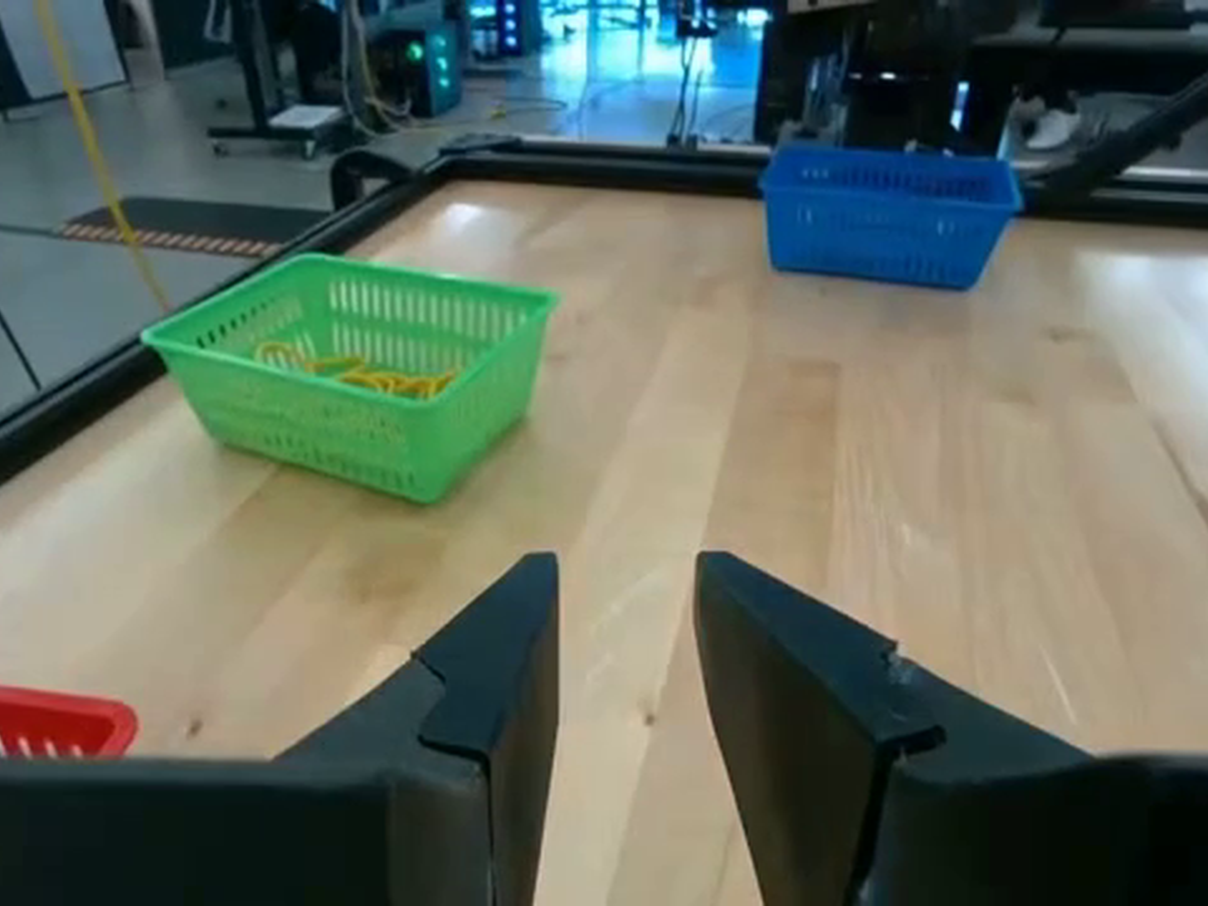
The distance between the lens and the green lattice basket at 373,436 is 32 centimetres.
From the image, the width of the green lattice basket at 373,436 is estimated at 17 centimetres.
